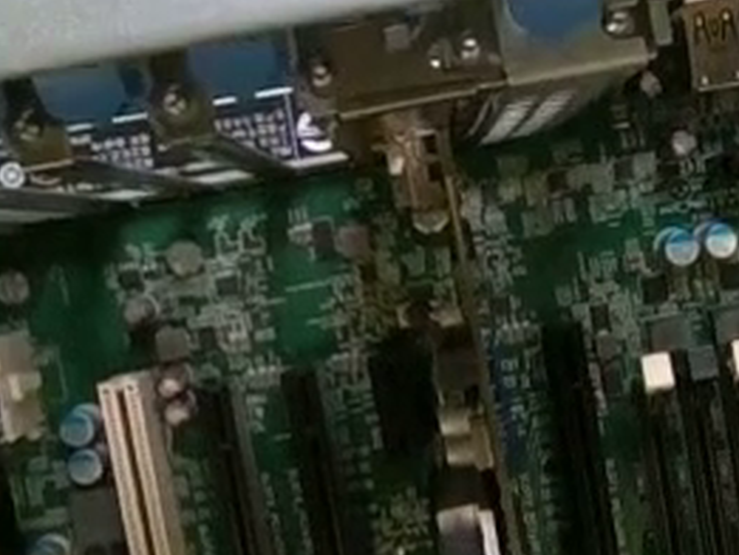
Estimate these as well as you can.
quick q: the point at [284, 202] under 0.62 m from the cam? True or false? true
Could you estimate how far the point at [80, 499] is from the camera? approximately 0.265 m
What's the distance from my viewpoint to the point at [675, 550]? approximately 0.260 m
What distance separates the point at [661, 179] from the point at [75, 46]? approximately 0.178 m
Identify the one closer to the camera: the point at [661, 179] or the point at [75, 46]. the point at [75, 46]
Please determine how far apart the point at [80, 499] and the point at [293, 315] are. approximately 0.067 m
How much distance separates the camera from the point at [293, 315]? approximately 0.266 m
